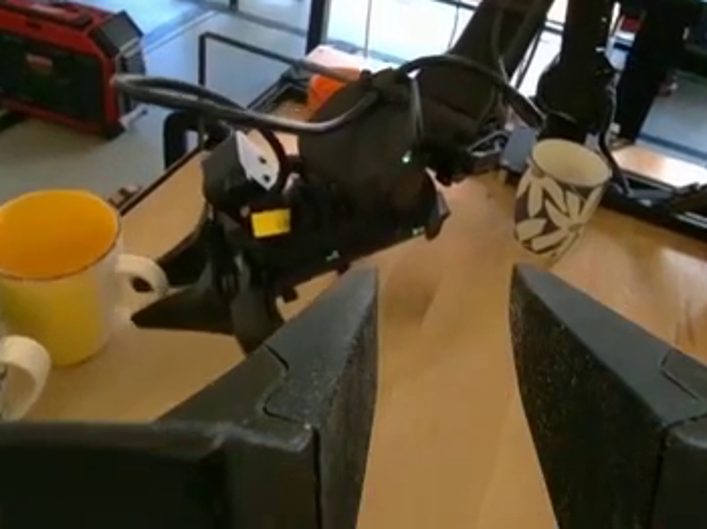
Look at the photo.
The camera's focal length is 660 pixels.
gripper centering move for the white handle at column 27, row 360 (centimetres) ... left 20.2 / down 15.8
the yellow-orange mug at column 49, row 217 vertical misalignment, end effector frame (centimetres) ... down 12.4
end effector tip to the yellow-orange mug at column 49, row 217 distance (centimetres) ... 41.2
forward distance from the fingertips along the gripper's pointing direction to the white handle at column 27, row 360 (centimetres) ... 19.8
